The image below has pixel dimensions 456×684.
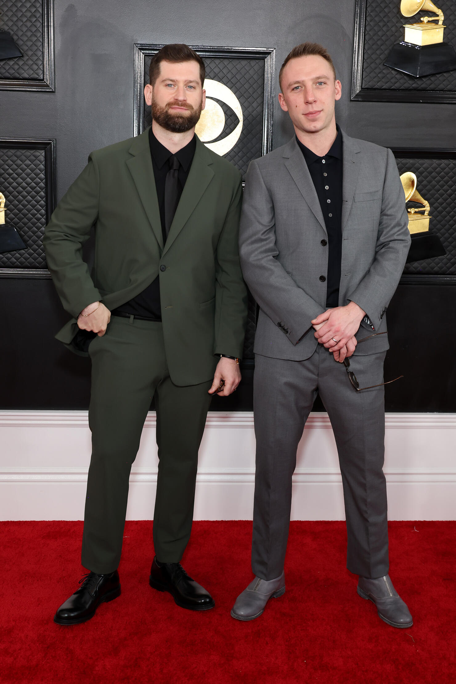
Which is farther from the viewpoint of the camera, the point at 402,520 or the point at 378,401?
the point at 402,520

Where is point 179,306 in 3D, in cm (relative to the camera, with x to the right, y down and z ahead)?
(-18, -13, 209)

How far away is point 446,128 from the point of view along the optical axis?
9.02ft

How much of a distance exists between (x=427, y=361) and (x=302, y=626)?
148cm

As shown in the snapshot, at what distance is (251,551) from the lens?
2484mm

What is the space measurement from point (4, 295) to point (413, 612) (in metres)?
2.30

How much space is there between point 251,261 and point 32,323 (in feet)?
4.23

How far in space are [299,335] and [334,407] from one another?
1.06ft

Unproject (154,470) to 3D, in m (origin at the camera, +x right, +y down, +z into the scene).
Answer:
(-0.38, 0.66, 2.87)

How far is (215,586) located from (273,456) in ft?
2.19

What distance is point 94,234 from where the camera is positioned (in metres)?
2.80

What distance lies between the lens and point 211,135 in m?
2.67

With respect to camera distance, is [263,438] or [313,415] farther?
[313,415]

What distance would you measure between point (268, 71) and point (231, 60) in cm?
18

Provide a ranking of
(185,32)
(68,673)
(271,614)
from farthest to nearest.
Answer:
(185,32) > (271,614) > (68,673)

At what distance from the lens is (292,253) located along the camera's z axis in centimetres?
208

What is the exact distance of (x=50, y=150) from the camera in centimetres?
264

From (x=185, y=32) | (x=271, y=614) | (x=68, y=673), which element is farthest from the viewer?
(x=185, y=32)

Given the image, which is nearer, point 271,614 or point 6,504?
point 271,614

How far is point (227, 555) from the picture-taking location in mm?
2594

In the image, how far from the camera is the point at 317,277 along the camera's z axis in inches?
80.7

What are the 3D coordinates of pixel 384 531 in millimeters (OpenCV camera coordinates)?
(604, 733, 2156)

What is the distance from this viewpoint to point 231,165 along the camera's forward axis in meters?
2.23
